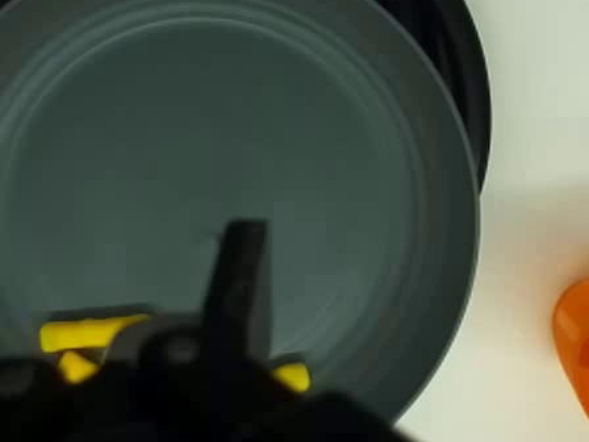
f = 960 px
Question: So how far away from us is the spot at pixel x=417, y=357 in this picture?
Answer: About 451 millimetres from the camera.

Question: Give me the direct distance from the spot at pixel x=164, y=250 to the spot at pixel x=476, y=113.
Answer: 164 millimetres

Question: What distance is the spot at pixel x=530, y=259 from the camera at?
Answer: The spot at pixel x=530, y=259 sits about 497 millimetres away.

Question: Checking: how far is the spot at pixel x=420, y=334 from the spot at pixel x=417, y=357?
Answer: About 11 millimetres.

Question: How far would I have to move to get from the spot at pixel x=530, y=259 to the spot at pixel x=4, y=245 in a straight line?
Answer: 262 millimetres or so.

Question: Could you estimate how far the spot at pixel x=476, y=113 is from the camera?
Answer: It's roughly 465 millimetres from the lens.

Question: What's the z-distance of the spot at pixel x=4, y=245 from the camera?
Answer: The depth is 471 millimetres.

